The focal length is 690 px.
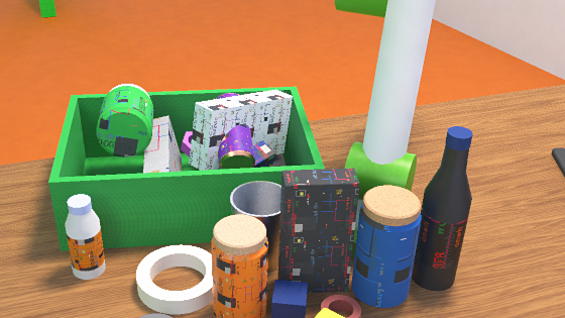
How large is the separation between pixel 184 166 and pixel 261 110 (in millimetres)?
210

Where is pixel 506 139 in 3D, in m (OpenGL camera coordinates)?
(0.415, 0.036, -1.302)

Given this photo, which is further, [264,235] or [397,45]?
[397,45]

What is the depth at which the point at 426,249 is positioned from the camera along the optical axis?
0.92 meters

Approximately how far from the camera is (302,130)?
3.556ft

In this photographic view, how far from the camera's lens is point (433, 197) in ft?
2.90

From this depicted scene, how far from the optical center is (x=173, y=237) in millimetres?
1006

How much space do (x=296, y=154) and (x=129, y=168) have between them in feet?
0.94

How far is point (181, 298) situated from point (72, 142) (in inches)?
13.10

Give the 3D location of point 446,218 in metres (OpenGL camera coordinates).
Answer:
(0.206, -0.075, -0.885)

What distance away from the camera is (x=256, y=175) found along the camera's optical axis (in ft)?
3.17

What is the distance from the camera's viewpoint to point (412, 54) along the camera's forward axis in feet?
2.93

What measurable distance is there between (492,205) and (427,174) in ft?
0.41

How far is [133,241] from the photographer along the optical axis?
1000 millimetres

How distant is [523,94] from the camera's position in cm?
146.4
